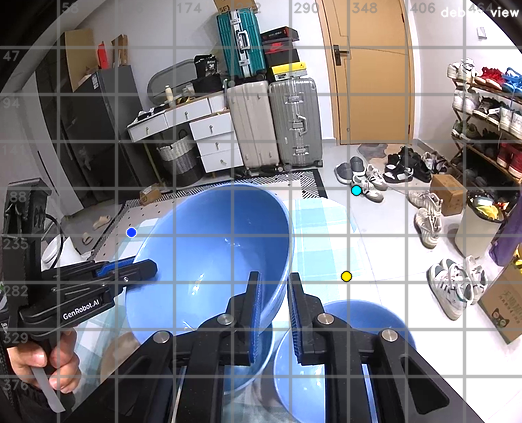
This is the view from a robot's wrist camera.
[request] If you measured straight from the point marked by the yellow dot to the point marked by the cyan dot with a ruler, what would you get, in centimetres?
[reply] 125.7 cm.
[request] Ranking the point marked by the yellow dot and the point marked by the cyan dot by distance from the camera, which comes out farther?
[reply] The point marked by the cyan dot.
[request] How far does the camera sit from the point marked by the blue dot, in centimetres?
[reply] 67.3 cm.
